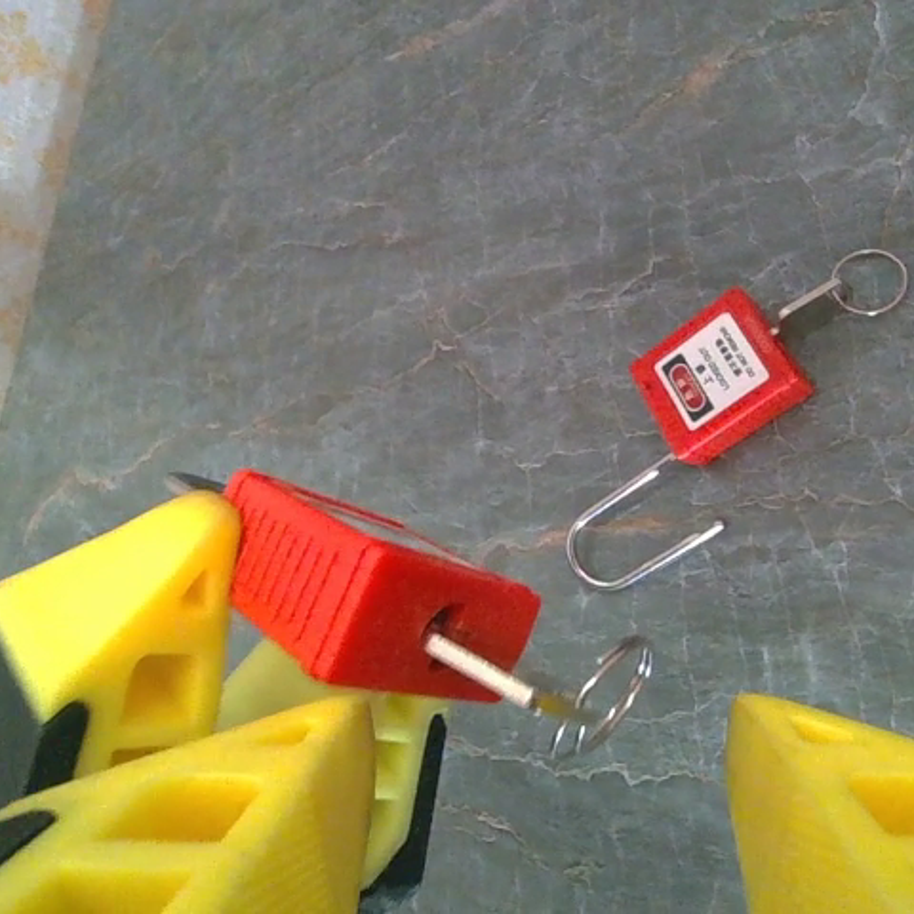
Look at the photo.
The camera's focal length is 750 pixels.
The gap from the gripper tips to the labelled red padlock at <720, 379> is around 159 mm.
